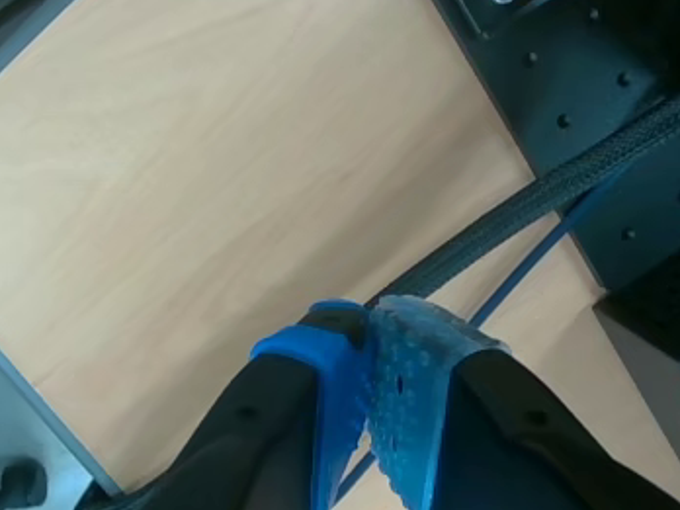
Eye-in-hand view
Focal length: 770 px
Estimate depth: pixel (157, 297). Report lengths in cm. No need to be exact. 33 centimeters
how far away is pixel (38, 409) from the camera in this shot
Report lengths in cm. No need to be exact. 34 centimeters
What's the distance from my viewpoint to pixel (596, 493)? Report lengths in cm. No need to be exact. 8 centimeters
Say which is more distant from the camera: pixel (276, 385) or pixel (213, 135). pixel (213, 135)
